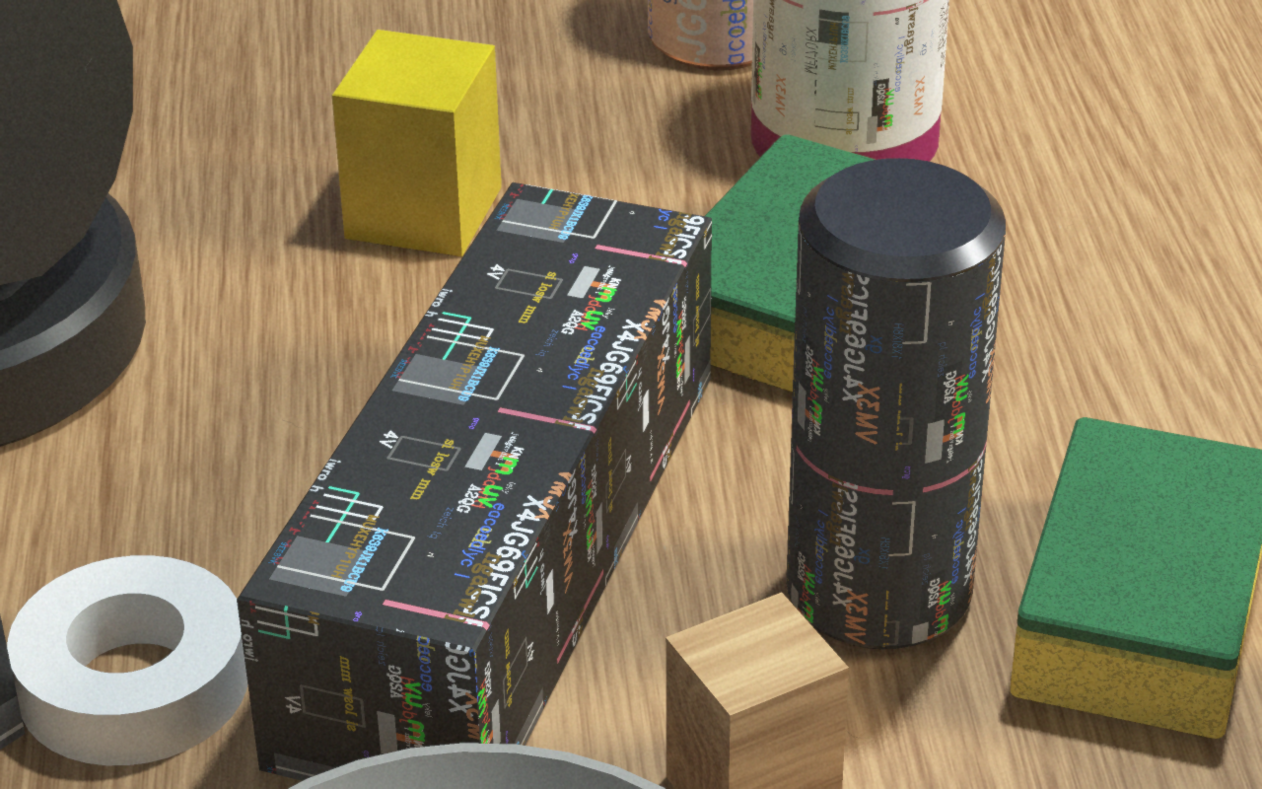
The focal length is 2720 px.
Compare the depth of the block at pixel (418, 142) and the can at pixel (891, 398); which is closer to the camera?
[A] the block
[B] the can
[B]
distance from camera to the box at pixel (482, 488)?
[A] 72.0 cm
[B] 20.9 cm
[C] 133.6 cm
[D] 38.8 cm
[A]
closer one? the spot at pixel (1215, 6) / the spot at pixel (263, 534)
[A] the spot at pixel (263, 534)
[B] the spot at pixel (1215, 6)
[A]
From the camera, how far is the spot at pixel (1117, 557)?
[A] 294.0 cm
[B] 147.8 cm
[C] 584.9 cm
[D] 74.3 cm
[D]
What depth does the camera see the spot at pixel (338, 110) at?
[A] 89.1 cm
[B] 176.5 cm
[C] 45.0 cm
[A]
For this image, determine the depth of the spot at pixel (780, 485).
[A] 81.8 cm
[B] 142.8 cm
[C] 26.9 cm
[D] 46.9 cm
[A]
